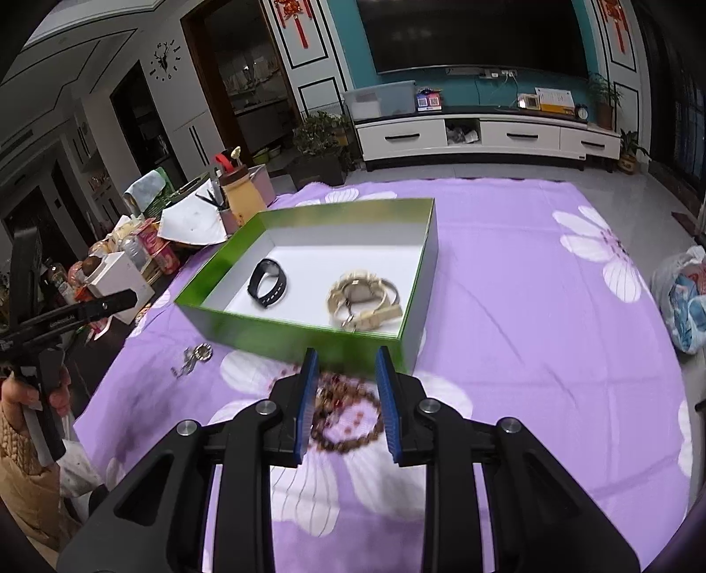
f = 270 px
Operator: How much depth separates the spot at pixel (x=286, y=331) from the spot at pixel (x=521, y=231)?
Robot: The extra depth of the spot at pixel (x=521, y=231) over the spot at pixel (x=286, y=331) is 0.113 metres.
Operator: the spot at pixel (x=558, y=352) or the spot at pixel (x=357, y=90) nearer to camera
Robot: Looking at the spot at pixel (x=558, y=352) and the spot at pixel (x=357, y=90), what sits nearer the lens is the spot at pixel (x=558, y=352).
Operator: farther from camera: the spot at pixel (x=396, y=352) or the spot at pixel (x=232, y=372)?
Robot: Looking at the spot at pixel (x=396, y=352) and the spot at pixel (x=232, y=372), the one further back is the spot at pixel (x=232, y=372).
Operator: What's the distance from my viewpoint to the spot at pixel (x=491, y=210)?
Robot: The camera depth at the spot at pixel (x=491, y=210) is 0.384 metres.
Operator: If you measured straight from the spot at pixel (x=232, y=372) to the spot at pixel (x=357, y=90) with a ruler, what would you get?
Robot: The distance from the spot at pixel (x=232, y=372) to the spot at pixel (x=357, y=90) is 1.834 metres.
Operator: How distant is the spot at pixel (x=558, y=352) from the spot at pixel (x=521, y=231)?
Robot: From the spot at pixel (x=521, y=231) to the spot at pixel (x=558, y=352) it is 0.204 metres.
